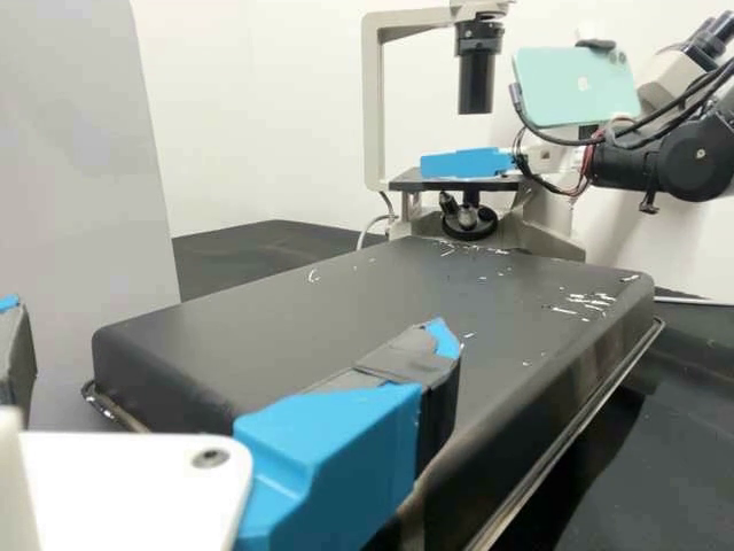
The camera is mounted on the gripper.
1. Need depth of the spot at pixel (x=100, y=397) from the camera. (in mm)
295 millimetres
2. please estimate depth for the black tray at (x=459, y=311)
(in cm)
32.8 centimetres
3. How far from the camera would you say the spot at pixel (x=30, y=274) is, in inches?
11.9 inches
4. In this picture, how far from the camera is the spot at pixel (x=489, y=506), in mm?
210 millimetres
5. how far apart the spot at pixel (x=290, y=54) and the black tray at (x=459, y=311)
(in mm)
807 millimetres
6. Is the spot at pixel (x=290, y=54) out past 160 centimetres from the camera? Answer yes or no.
no
